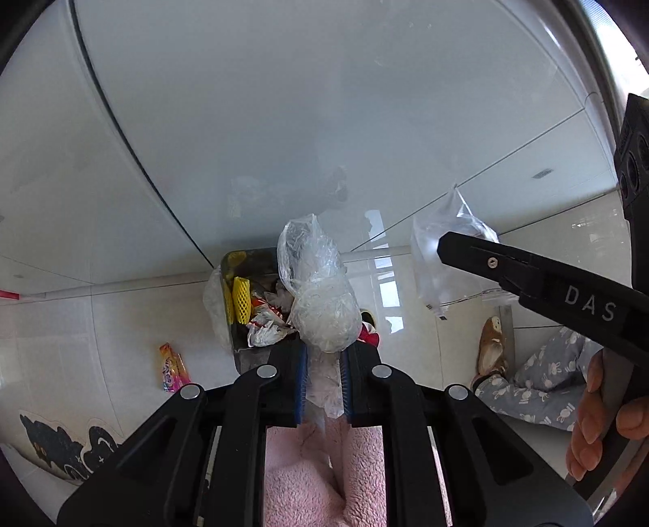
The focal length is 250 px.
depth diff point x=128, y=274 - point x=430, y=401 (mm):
351
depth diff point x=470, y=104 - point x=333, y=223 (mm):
-250
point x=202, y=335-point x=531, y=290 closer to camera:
point x=531, y=290
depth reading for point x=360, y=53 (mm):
87
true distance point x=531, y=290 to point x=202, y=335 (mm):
666
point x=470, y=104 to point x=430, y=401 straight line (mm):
180
